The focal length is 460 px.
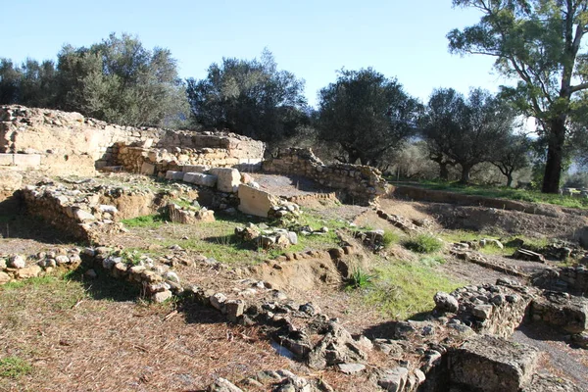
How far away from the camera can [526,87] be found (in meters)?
22.2

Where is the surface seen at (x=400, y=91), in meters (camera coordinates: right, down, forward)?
(6.77, -6.65, 29.50)

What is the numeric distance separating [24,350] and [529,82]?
967 inches

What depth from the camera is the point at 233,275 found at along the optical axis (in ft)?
21.1

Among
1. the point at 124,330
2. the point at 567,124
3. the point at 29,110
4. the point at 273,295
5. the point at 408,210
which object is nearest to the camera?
the point at 124,330

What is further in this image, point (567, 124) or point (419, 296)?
point (567, 124)

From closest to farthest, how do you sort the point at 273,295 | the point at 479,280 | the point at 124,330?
1. the point at 124,330
2. the point at 273,295
3. the point at 479,280

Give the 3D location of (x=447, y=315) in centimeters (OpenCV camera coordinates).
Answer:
(212, 165, 640)

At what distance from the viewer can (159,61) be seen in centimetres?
2558

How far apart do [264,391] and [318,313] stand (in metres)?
1.89

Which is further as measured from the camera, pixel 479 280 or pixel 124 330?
pixel 479 280

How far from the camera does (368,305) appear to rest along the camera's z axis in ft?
23.5

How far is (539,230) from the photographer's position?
54.3ft

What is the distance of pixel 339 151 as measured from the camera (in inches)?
1253

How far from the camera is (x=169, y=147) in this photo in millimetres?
15633

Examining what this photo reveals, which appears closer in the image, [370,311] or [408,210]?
[370,311]

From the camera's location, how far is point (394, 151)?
101 ft

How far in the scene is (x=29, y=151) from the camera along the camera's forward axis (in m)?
11.3

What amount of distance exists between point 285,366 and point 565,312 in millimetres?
5686

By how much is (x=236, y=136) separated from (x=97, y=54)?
11.8 meters

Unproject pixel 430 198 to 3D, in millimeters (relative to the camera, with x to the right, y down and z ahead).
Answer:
(6444, 115, 21828)

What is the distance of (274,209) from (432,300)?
13.2 ft

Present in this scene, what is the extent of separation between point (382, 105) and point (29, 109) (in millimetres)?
20422
